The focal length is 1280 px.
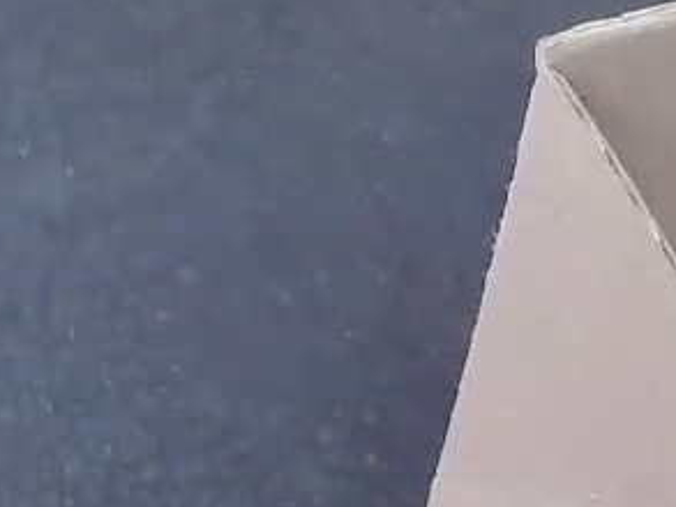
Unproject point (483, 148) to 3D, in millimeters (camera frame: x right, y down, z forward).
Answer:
(41, -30, 353)

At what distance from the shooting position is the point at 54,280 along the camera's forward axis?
1.023 feet

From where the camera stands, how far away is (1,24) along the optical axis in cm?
33.4

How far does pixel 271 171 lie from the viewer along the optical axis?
336 mm

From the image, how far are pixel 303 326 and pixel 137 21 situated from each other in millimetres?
97

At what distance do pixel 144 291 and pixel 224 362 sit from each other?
2.7 cm

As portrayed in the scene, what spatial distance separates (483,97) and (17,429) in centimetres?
15.9

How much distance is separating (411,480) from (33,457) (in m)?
0.093

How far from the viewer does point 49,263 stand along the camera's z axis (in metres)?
0.313

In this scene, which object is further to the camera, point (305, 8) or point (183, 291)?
point (305, 8)

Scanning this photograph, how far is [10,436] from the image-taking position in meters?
0.296

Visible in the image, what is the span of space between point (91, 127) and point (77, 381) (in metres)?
0.069

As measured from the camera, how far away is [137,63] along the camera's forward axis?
0.339 metres

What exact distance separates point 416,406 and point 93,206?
0.317 ft

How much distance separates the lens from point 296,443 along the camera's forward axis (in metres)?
0.311

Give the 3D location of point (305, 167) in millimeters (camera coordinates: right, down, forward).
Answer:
(-8, -23, 338)

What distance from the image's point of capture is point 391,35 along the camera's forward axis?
360 millimetres

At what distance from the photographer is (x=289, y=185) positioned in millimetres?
335

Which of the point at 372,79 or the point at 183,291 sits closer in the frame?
the point at 183,291

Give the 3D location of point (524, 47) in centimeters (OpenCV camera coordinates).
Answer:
(5.6, -6.2, 36.9)
